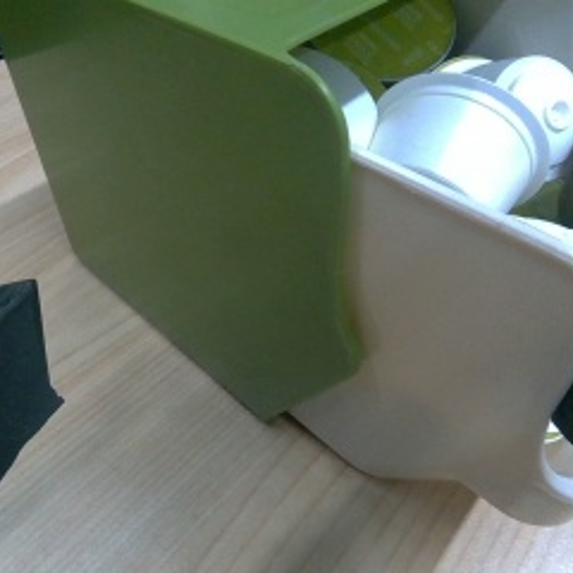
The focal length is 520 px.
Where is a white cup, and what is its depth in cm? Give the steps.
Pixel: (459, 130)
Edge pixels: (385, 95), (547, 171)
Span in pixels = sqrt((547 - 385)**2 + (171 - 95)**2) = 179 px
Actual span ~ 5.3 cm
Depth = focal length * actual span / span in pixels = 520 * 5.3 / 179 = 15.4 cm
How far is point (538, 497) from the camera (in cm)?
9.9
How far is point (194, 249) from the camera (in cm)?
14.6
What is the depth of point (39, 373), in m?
0.085
